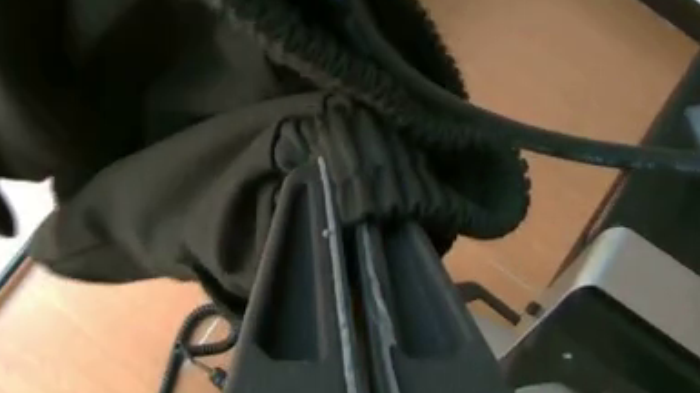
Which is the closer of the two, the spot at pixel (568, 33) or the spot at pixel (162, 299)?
Should be the spot at pixel (162, 299).
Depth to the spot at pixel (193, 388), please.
It's 1.1 metres away.
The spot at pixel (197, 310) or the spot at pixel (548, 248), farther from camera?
That's the spot at pixel (548, 248).
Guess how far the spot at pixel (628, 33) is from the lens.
Looks like 1.6 metres.
